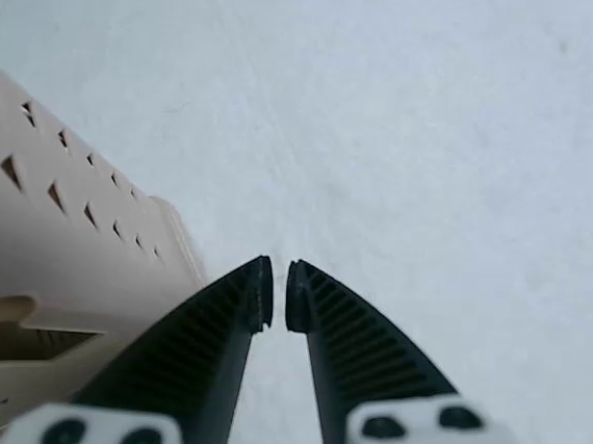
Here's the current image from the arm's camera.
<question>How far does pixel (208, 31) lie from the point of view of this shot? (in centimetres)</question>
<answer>26.4</answer>
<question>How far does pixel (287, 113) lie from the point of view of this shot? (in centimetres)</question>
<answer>24.3</answer>
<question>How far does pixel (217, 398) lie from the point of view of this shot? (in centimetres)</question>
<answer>9.2</answer>
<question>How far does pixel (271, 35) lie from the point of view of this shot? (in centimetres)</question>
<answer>25.8</answer>
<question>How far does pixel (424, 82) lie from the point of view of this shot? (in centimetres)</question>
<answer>23.8</answer>
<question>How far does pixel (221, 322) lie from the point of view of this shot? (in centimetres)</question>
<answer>10.8</answer>
